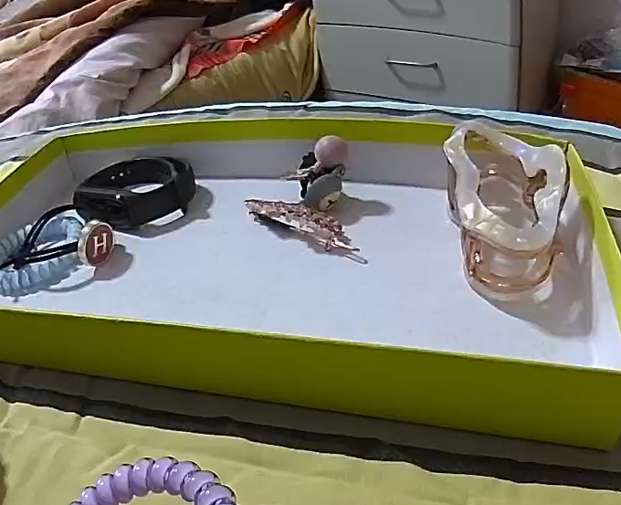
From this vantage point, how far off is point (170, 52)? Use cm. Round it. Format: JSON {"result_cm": 90}
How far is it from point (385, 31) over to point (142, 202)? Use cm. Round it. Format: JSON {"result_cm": 83}
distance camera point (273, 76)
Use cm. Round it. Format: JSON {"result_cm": 100}
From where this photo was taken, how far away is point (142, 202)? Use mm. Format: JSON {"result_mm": 249}
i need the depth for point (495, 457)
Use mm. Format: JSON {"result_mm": 147}
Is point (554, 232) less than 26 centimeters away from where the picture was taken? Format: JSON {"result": true}
